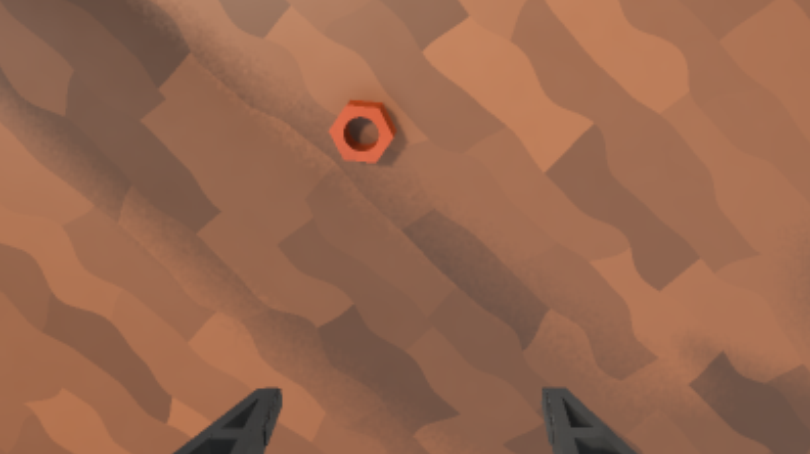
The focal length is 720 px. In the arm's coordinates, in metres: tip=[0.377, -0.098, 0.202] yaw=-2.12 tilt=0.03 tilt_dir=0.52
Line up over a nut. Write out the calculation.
Nut: at (356, 148)
Where the gripper would land: (441, 181)
Gap right in the image ≈ -0.039 m
Gap up in the image ≈ 0.018 m
Image right, in the arm's axes = (cos(yaw), sin(yaw)) = (cos(-2.12), sin(-2.12)) = (-0.522, -0.853)
Image up, in the arm's axes = (-sin(yaw), cos(yaw)) = (0.853, -0.522)
Move = gap right * image right + gap up * image up = -0.039 * (-0.522, -0.853) + 0.018 * (0.853, -0.522) = (0.036, 0.024) m
Target = tip + move = (0.377, -0.098) + (0.036, 0.024) = (0.413, -0.074) m
Distance to move = sqrt(0.036^2 + 0.024^2) = 0.043 m
Lined up to begin with (within 0.02 m)? 0.043 >= 0.02, so no
